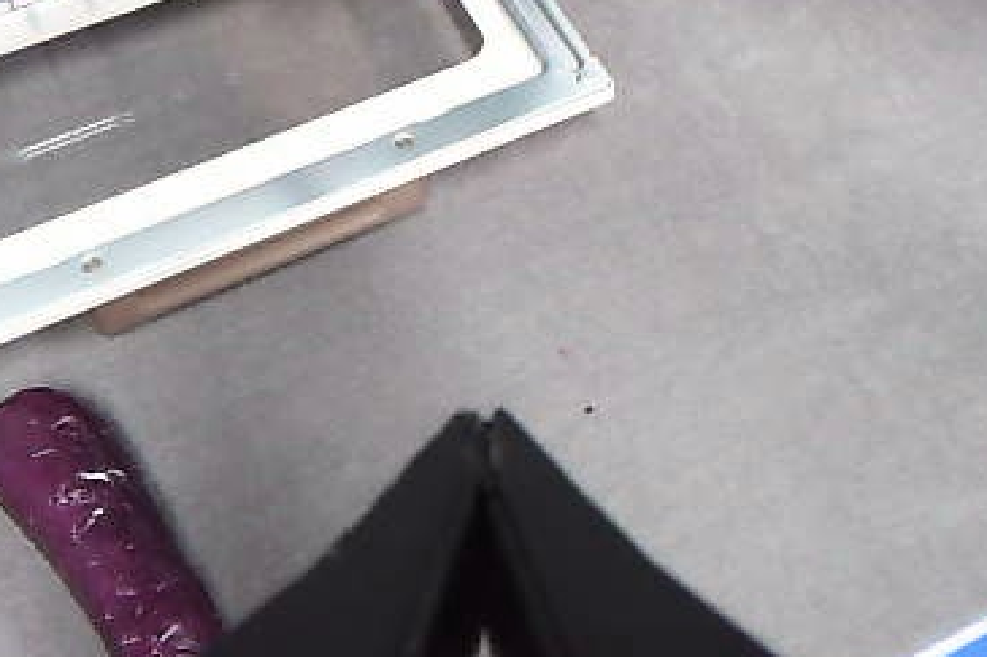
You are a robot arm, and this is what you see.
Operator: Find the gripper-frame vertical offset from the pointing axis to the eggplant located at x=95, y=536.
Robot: Down: 17.0 centimetres
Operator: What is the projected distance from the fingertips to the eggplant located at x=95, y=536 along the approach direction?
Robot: Around 23.2 centimetres
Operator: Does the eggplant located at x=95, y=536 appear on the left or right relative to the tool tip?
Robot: Left
